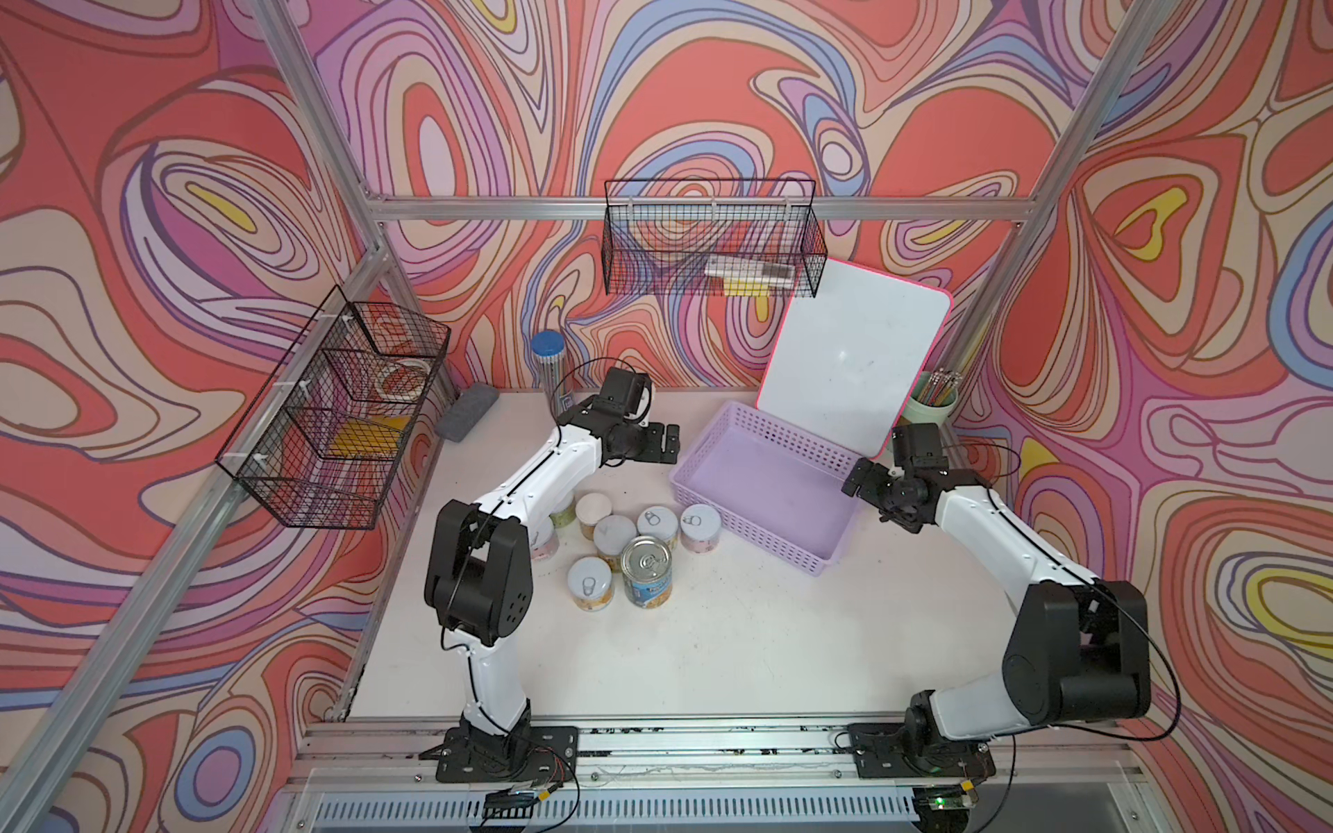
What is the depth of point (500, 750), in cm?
63.8
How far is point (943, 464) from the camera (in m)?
0.705
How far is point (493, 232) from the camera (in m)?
0.963
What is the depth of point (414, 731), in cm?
78.0
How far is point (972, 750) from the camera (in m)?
0.684
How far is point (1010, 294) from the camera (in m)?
1.004
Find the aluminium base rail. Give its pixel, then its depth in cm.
(625, 779), 73.4 cm
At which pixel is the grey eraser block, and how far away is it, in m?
(464, 416), 1.150 m
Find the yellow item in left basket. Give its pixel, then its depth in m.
(367, 436), 0.726 m
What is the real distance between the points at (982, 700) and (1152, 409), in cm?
47.9
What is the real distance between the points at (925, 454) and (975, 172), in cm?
54.7
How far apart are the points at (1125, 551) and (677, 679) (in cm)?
69.7
